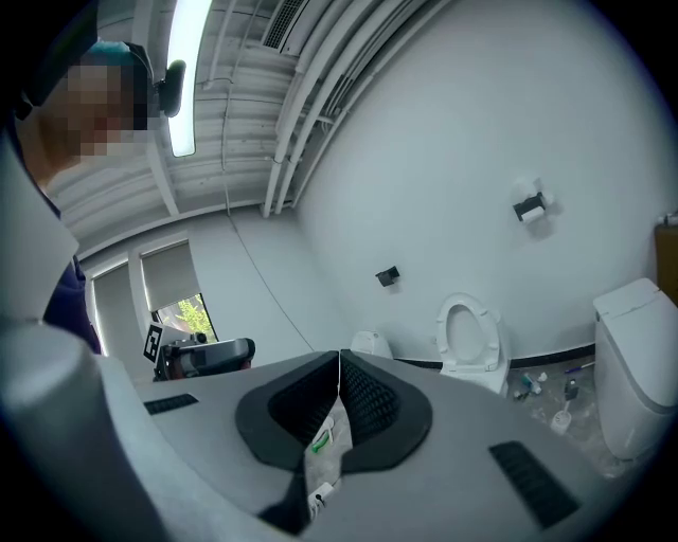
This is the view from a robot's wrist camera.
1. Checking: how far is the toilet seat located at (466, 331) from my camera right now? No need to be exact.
Roughly 2 ft
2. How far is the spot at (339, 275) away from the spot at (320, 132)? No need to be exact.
Roughly 6 ft
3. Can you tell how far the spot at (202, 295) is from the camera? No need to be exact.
Roughly 5 ft
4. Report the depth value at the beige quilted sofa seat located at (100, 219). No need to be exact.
Not in this picture
